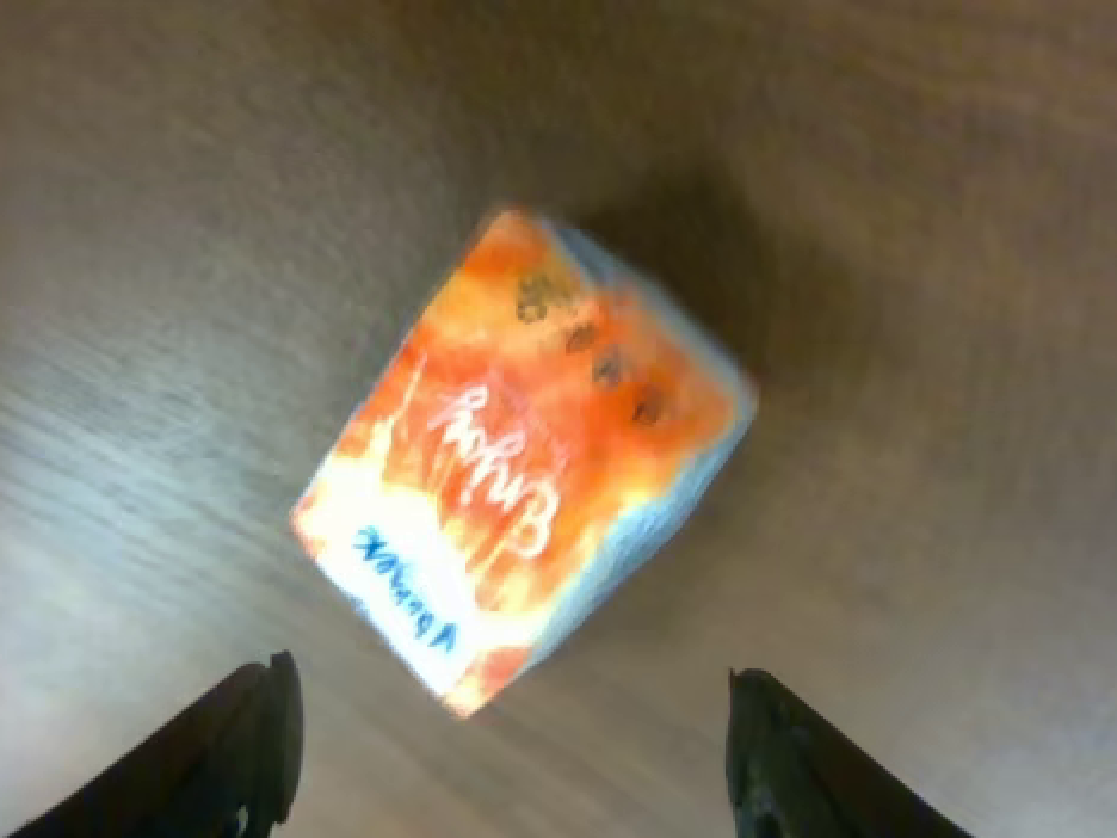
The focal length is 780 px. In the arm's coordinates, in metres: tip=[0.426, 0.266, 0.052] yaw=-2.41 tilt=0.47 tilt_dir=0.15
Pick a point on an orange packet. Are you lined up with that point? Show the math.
Orange packet: at (538, 440)
Going straight down, the gripper lands at: (530, 668)
Error right in the picture: about 0.002 m
Error up in the picture: about 0.032 m
Picture right, in the arm's axes = (cos(yaw), sin(yaw)) = (cos(-2.41), sin(-2.41)) = (-0.744, -0.668)
Picture up, in the arm's axes = (-sin(yaw), cos(yaw)) = (0.668, -0.744)
Move = error right * picture right + error up * picture up = 0.002 * (-0.744, -0.668) + 0.032 * (0.668, -0.744) = (0.020, -0.025) m
Target = tip + move = (0.426, 0.266) + (0.020, -0.025) = (0.446, 0.241) m
Distance to move = sqrt(0.020^2 + (-0.025)^2) = 0.032 m
Lined up (within 0.02 m)? 0.032 >= 0.02, so no
